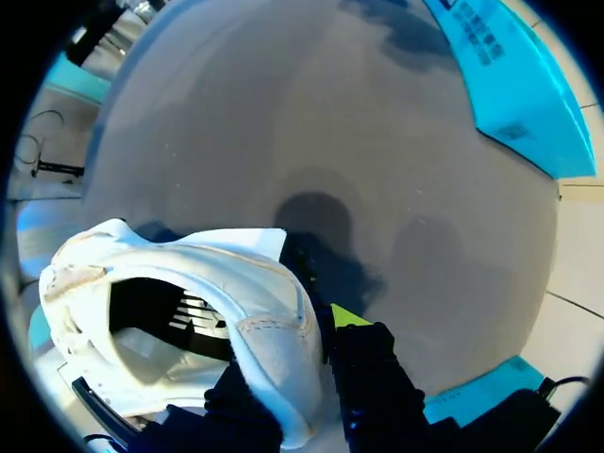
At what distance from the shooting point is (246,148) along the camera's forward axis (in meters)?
0.164

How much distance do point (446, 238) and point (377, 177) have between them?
3.86 inches

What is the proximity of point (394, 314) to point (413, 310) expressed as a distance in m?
0.024

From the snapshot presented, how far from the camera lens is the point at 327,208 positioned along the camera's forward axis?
0.170m

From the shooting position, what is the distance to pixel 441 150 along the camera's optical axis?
16.4 cm

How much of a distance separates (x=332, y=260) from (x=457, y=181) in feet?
0.515

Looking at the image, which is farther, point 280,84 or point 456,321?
point 456,321

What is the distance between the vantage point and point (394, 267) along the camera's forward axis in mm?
177

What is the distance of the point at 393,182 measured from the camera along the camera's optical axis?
0.550ft

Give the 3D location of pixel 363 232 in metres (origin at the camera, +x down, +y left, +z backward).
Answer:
(0.000, -0.043, -0.173)

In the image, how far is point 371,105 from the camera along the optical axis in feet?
0.522

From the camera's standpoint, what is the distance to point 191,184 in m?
0.167

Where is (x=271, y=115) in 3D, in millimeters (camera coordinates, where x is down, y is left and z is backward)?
(-110, 41, -161)

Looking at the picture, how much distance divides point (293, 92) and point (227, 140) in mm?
79

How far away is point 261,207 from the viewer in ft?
0.557

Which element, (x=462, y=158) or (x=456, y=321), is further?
(x=456, y=321)

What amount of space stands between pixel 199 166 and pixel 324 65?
16.5cm

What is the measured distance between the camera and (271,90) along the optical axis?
0.157 metres

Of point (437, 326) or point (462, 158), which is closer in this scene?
point (462, 158)

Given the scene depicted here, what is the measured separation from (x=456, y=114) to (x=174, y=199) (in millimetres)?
329

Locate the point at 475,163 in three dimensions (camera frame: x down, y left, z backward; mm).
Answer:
(-79, -185, -164)
